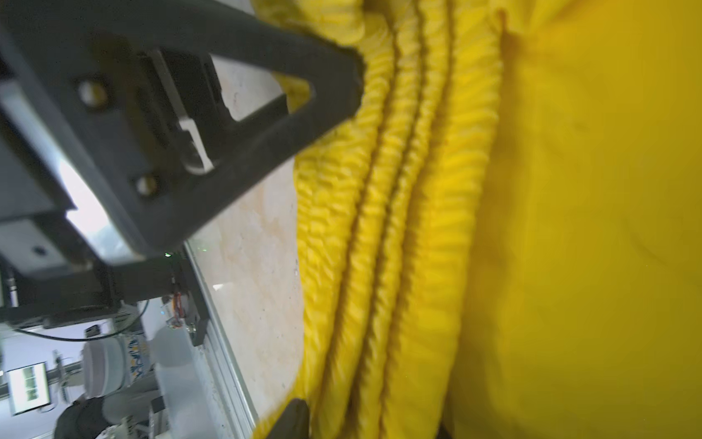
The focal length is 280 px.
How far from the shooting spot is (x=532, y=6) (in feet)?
0.205

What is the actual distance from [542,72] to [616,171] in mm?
26

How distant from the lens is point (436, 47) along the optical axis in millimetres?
74

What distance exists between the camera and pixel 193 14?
2.55 inches

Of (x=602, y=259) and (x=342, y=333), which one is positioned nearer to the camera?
(x=602, y=259)

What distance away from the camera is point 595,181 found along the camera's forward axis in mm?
62

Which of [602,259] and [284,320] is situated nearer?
[602,259]

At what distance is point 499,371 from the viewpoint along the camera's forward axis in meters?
0.085

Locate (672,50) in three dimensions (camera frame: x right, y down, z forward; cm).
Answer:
(6.1, -3.0, 5.3)

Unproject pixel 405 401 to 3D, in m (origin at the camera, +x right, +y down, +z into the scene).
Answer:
(0.015, 0.048, 0.075)

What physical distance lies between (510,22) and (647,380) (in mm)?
83

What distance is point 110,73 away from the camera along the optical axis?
6.5 centimetres

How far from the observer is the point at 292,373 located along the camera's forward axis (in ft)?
0.639

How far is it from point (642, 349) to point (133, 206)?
126mm

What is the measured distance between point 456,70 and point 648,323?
71 mm

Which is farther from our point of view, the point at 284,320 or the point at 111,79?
the point at 284,320

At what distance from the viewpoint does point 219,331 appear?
0.989 ft

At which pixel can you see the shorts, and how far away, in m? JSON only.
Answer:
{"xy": [612, 238], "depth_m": 0.061}
